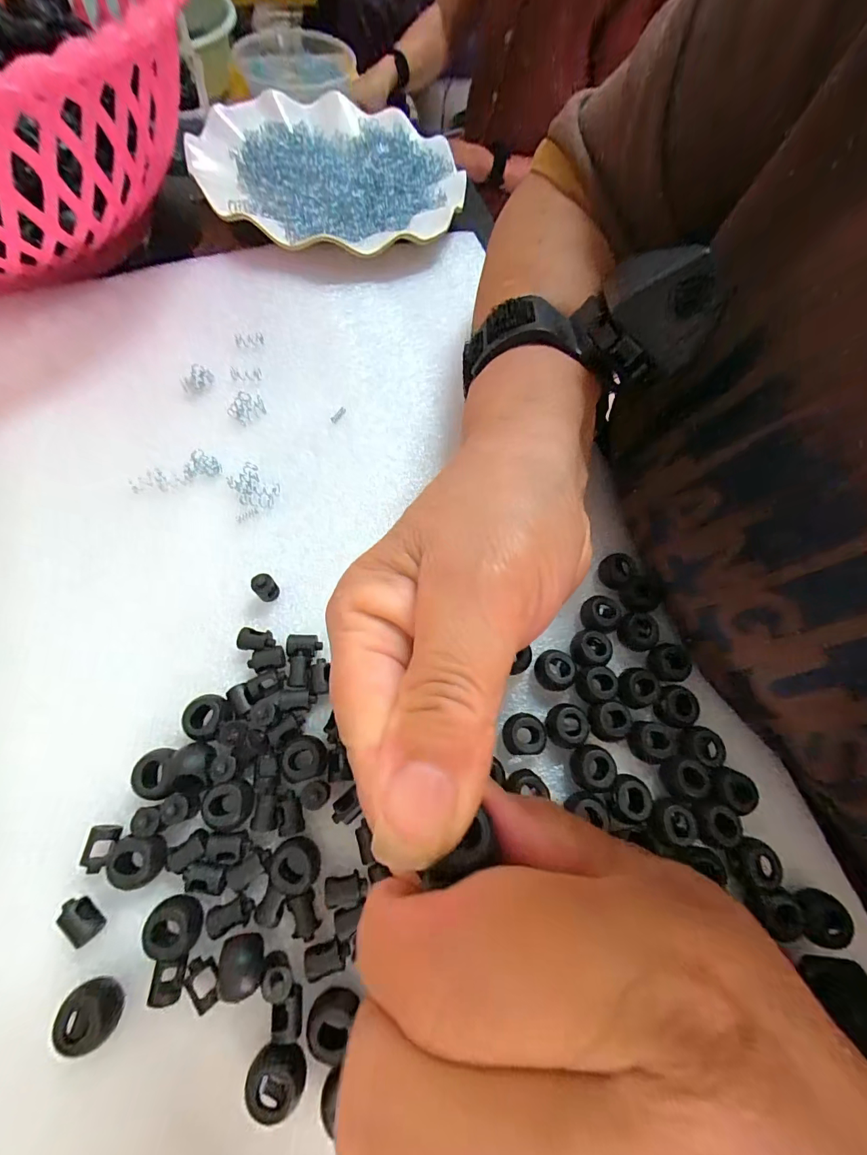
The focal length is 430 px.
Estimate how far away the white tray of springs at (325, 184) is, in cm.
30.0
